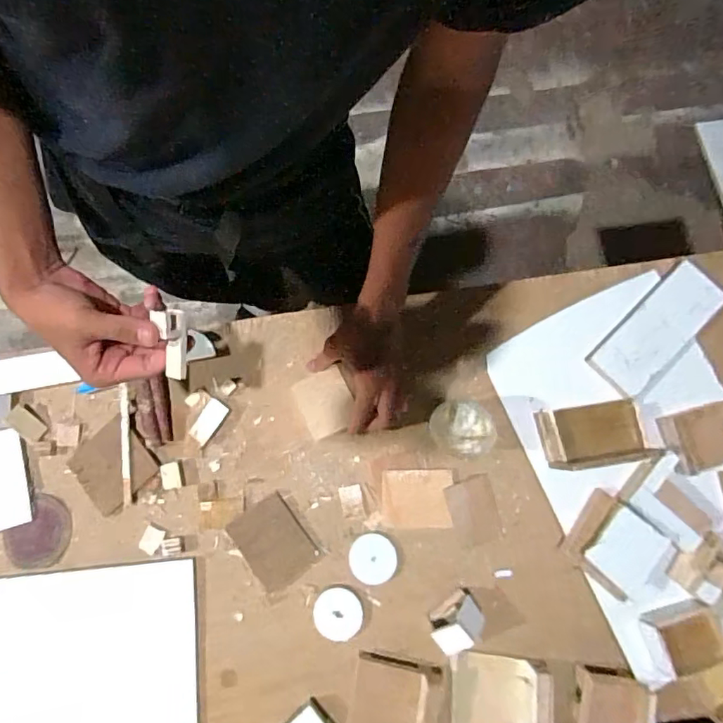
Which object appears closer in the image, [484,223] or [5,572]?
[5,572]

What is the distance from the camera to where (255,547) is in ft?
2.120

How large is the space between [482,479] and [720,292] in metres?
0.390

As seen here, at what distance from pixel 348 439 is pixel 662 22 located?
1.695 metres

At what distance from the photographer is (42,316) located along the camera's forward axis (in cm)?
37.2

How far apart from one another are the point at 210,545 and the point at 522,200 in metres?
1.236

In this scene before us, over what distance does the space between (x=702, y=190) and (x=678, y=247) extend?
175 mm

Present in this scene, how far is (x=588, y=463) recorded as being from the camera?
66.8cm

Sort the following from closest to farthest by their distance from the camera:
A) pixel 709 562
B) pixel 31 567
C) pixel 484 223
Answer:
pixel 31 567
pixel 709 562
pixel 484 223

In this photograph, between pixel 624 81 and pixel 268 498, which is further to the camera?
pixel 624 81

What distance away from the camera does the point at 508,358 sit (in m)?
0.692

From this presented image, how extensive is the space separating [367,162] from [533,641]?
0.587 meters

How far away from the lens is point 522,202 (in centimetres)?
146.2

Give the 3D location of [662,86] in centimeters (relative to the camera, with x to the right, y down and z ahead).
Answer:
(88.0, -82.1, 154.9)

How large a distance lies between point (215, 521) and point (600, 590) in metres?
0.458

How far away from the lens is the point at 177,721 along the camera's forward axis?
0.619 meters

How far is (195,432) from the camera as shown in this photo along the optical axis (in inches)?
24.90

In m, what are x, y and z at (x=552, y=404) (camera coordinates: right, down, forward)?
(0.232, 0.046, 0.692)

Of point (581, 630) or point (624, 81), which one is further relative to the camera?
point (624, 81)

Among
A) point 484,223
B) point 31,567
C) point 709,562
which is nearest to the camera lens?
point 31,567

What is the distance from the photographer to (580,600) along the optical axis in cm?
69.2

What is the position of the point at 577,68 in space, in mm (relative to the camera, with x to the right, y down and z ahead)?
(638, -886, 1534)

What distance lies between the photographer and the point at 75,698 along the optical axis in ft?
1.985
